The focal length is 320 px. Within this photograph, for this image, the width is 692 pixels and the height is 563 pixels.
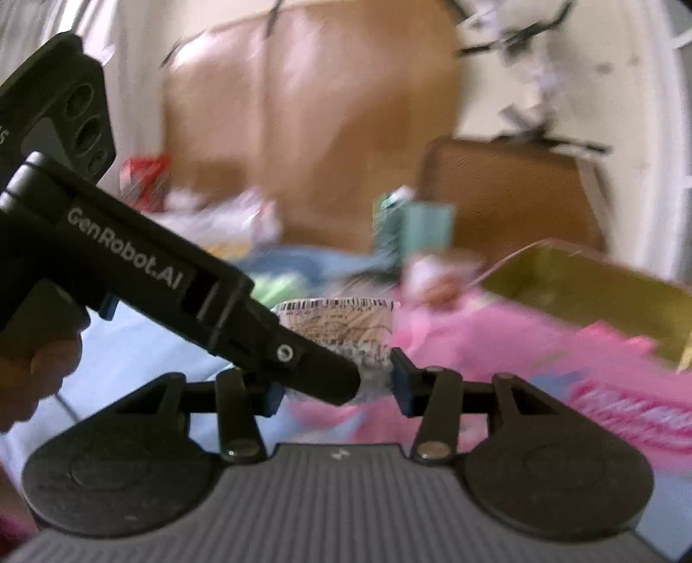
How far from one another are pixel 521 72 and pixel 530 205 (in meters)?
0.26

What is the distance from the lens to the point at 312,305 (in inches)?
5.28

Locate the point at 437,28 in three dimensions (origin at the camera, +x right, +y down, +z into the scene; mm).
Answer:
(194, -459, 451)

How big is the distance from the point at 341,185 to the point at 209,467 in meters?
0.61

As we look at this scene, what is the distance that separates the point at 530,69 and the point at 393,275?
1.425 feet

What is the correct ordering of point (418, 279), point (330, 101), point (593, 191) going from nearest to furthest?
point (418, 279), point (593, 191), point (330, 101)

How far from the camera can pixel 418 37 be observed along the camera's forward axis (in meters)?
0.47

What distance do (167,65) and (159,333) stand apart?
0.87 meters

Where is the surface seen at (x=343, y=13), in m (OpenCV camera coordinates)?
(0.018, -0.540, 0.506)

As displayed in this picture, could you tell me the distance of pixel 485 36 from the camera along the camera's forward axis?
436 millimetres

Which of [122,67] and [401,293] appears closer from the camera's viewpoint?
[401,293]

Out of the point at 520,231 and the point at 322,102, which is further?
the point at 322,102

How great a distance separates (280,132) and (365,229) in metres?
0.28

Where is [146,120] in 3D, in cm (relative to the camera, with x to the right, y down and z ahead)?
(-58.1, -47.7, 79.2)

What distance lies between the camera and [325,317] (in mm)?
131

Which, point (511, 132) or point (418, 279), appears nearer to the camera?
point (418, 279)

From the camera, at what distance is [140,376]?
204 mm

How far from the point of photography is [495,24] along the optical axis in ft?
1.16

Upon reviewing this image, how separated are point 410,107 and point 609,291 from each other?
455 millimetres

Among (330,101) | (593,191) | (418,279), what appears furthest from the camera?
(330,101)

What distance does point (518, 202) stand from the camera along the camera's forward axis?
0.48 meters

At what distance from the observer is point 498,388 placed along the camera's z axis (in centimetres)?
7.8

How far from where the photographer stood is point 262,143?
67.0 cm
